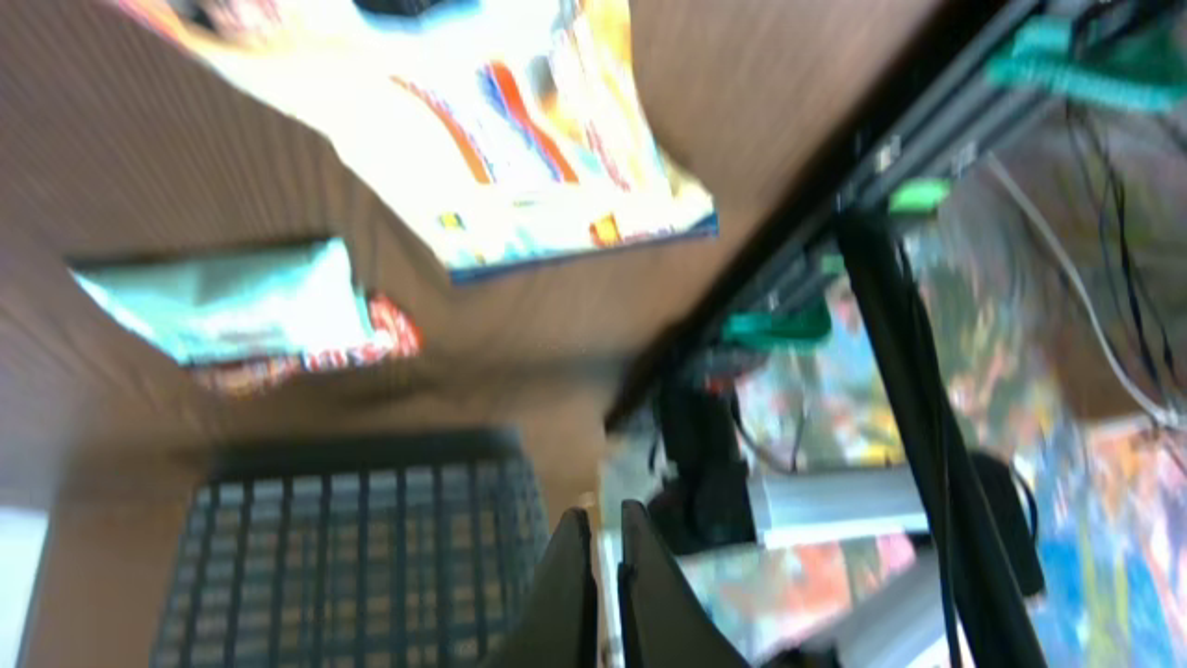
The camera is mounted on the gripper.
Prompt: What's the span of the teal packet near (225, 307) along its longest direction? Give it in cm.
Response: 12.3 cm

